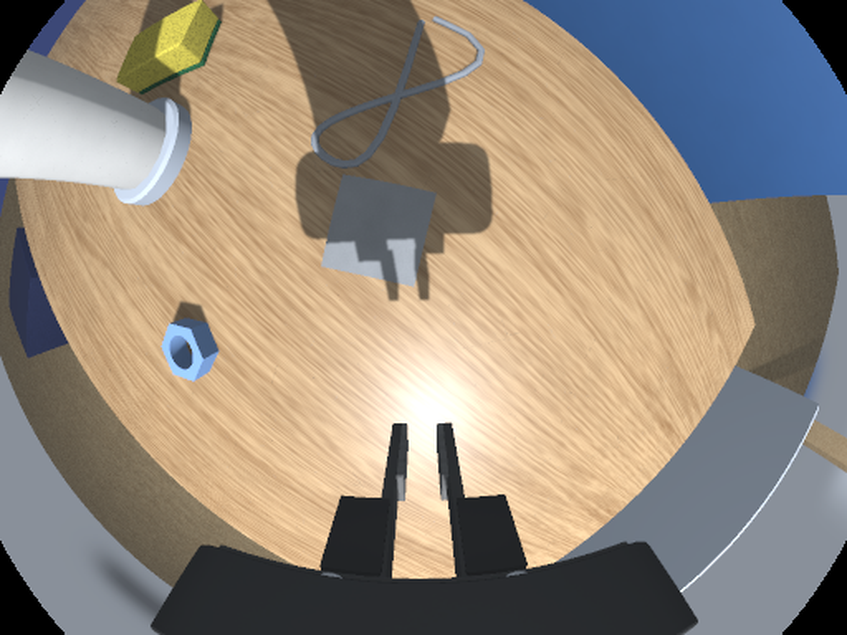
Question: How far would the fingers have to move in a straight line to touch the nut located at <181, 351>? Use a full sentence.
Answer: Right now, the nut located at <181, 351> is 19.1 centimetres from the gripper tips.

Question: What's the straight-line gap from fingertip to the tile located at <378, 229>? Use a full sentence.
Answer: Measured from the fingertips, the tile located at <378, 229> is 11.4 centimetres away.

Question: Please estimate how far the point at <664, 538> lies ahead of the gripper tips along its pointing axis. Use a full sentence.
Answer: Depth-wise, along the approach, the point at <664, 538> lies in front of the fingers by 6.3 centimetres.

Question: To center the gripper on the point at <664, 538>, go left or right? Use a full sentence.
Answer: Horizontally, the point at <664, 538> is offset from the gripper to the right.

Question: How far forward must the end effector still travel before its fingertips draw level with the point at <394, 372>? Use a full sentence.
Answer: In the gripper's forward direction, the gap from the tips to the point at <394, 372> measures 7.7 centimetres.

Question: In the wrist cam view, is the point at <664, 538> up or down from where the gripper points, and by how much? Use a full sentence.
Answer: The gripper's vertical error to the point at <664, 538>, expressed in its own frame, is 27.9 centimetres down.

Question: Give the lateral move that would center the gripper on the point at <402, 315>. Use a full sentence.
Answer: With respect to the gripper tips, the lateral displacement of the point at <402, 315> is 1.1 centimetres left.

